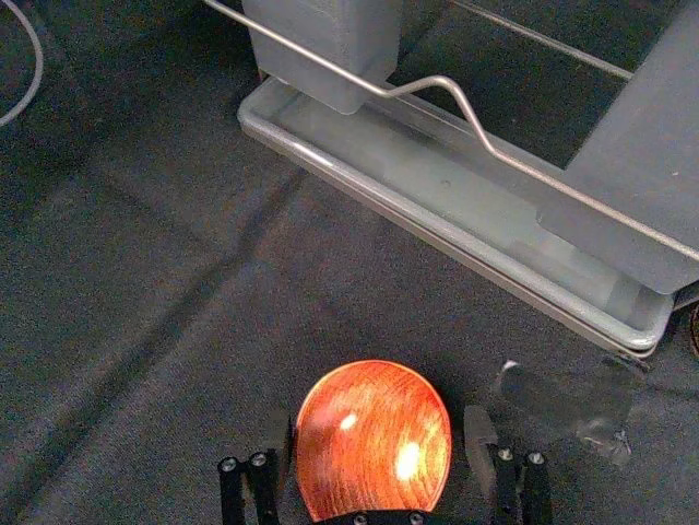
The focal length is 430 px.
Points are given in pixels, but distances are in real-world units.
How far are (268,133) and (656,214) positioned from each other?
0.618ft

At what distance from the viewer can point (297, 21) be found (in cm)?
17.2

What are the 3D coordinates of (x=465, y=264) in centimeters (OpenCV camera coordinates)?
(6.0, 0.0, 22.1)

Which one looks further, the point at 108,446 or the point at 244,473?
the point at 108,446

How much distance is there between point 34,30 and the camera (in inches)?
11.70

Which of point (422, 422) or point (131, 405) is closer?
point (422, 422)

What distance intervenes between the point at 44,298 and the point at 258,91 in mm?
161

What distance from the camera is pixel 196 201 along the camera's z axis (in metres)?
0.24

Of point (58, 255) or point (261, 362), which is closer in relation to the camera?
point (261, 362)

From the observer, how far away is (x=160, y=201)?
0.24m

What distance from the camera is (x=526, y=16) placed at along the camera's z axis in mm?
303

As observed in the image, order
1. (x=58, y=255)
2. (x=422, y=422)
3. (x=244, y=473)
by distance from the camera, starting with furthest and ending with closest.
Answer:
(x=58, y=255) → (x=422, y=422) → (x=244, y=473)

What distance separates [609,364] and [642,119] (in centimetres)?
12.4

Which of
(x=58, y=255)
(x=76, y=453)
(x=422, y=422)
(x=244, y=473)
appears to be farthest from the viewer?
(x=58, y=255)

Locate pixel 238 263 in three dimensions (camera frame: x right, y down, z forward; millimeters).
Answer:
(-58, 0, 226)

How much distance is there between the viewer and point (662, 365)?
19.8 cm

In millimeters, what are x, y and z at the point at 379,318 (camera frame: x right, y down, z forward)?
(15, 27, 212)

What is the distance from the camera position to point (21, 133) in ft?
0.87

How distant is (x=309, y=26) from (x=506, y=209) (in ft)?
0.43

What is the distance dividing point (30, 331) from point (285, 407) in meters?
0.14

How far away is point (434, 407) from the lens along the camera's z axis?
168 millimetres

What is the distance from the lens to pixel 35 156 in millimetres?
257

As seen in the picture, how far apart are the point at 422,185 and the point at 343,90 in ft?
0.22
